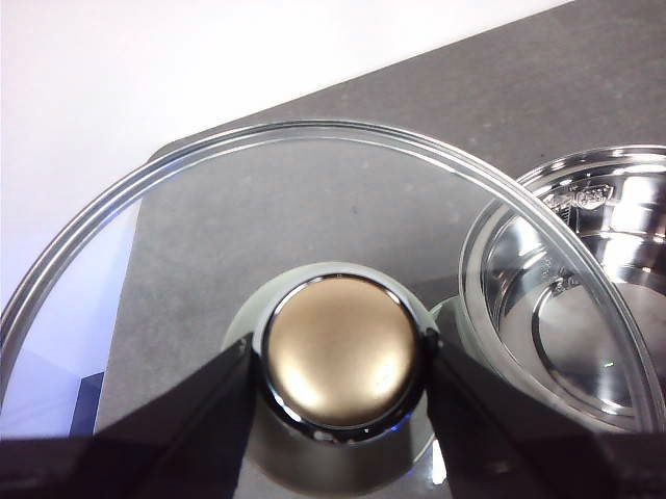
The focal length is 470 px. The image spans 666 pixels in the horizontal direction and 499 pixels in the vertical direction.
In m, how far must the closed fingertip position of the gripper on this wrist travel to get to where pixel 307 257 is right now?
0.474

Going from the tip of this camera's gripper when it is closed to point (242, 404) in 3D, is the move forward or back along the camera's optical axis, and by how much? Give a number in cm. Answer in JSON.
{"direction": "back", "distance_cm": 2.5}

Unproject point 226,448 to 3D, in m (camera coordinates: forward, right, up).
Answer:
(0.098, -0.024, -0.041)

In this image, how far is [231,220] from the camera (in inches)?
27.25

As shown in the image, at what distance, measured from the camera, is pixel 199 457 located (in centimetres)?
8.5

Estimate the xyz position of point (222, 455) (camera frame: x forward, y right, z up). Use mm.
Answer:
(97, -24, -42)

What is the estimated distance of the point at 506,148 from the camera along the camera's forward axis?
605mm

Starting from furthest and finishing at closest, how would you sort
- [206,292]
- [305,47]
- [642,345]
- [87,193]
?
[87,193] → [305,47] → [206,292] → [642,345]

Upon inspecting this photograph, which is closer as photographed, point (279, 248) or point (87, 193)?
point (279, 248)

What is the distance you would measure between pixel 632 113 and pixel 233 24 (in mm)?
554

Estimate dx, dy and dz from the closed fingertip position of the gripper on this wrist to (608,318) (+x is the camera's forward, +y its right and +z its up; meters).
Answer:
(0.028, 0.090, 0.004)

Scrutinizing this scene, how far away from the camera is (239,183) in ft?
2.418

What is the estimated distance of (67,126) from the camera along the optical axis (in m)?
0.791

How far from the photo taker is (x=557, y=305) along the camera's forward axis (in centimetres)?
43.2

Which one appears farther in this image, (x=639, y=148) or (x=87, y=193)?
(x=87, y=193)

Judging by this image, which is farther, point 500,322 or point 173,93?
point 173,93

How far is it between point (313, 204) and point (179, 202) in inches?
9.51

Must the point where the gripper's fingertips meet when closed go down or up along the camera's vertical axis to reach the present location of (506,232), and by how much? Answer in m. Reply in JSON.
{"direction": "up", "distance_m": 0.041}

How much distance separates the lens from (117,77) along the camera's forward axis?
29.18 inches

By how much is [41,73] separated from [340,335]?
0.807 m

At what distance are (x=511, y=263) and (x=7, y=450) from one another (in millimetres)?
388

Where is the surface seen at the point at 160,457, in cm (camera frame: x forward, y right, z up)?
(7.2, -2.7, -3.1)

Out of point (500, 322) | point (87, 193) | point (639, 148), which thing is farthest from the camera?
point (87, 193)

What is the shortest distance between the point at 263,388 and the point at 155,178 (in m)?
0.095

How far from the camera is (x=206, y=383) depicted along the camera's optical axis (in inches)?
3.87

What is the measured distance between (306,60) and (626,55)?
45.9cm

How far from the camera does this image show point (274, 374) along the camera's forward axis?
4.39 inches
